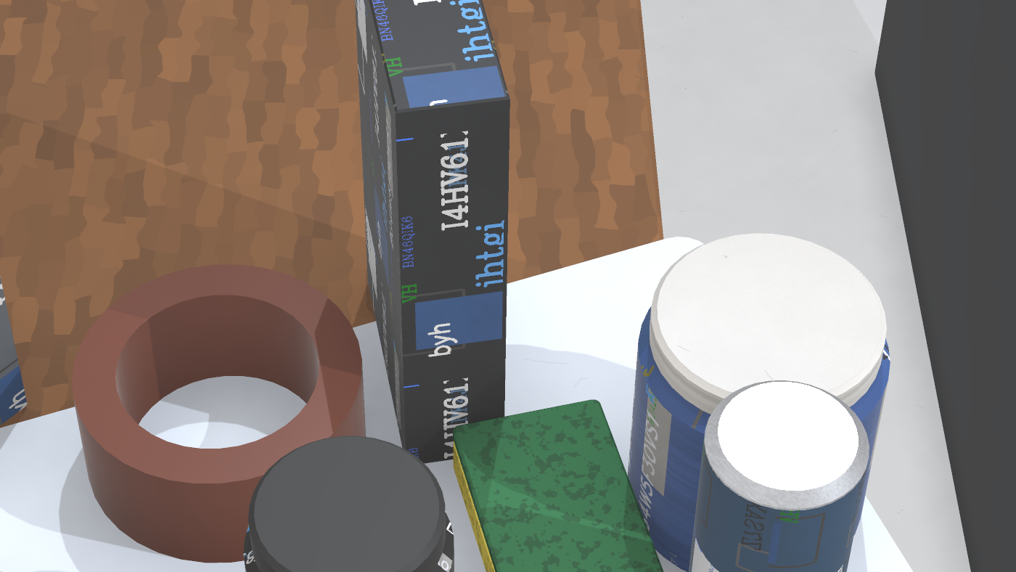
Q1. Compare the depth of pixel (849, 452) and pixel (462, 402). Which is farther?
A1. Pixel (462, 402)

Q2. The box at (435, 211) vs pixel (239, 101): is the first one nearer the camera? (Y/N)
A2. Y

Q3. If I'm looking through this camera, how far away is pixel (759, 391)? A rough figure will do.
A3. ~78 centimetres

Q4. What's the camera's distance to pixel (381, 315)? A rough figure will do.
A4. ~94 centimetres

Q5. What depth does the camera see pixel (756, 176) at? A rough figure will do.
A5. ~231 centimetres

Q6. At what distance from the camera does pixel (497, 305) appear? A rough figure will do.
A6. ~87 centimetres

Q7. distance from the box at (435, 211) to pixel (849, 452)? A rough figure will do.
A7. ~17 centimetres

